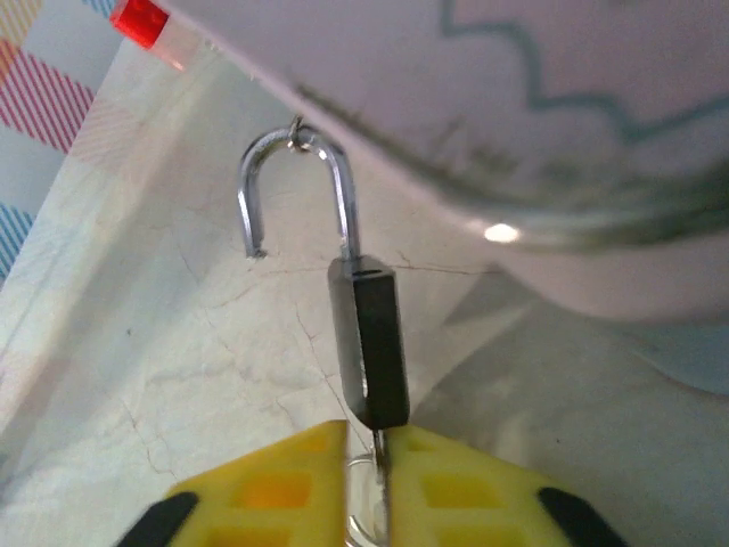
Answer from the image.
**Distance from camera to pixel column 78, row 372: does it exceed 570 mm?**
no

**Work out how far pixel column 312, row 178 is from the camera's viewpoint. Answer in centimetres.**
16.6 cm

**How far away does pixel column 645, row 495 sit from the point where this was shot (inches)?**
2.9 in

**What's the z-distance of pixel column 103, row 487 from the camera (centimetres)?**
19.3 cm

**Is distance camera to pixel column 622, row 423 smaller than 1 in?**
no

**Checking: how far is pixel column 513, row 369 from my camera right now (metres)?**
0.094 m

